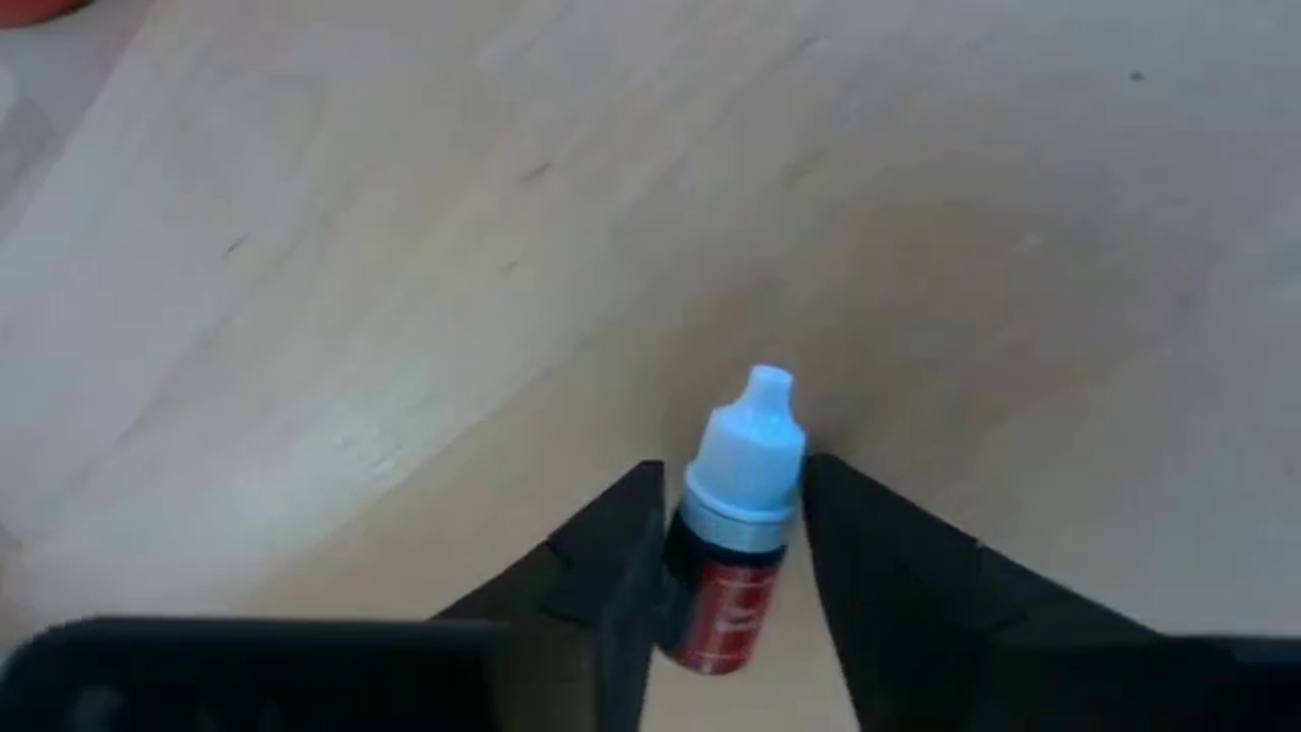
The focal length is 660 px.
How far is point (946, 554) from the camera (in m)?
0.071
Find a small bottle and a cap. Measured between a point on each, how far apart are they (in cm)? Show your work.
Small bottle: pixel (724, 545), depth ≈ 9.8 cm
Cap: pixel (742, 470), depth ≈ 9.7 cm
Difference in the image plane ≈ 1.2 cm
Depth difference = 9.8 - 9.7 = 0.1 cm
Straight-line distance = sqrt(difference in the image plane^2 + depth difference^2) = sqrt(1.2^2 + 0.1^2) = 1.2 cm
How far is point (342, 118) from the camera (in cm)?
11.9
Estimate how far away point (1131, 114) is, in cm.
8.7
